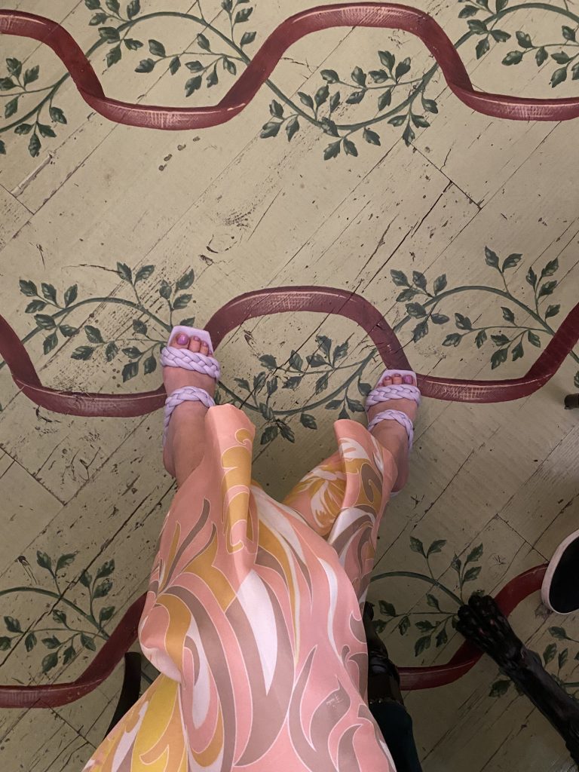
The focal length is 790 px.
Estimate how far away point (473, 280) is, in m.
1.27
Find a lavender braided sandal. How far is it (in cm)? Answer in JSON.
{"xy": [188, 363], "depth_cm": 121.1}
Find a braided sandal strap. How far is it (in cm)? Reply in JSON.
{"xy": [190, 361], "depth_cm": 121.2}
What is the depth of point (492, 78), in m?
1.27
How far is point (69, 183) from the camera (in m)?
1.25
